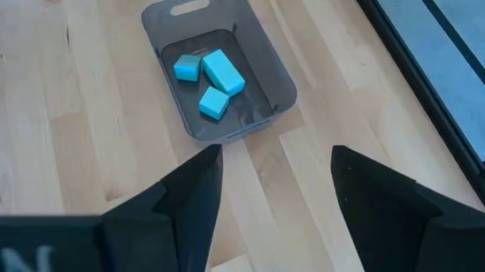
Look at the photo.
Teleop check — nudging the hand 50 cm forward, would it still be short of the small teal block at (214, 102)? nope
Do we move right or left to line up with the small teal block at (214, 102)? left
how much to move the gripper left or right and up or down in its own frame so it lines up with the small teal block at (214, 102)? 5.4 cm to the left, 6.8 cm down
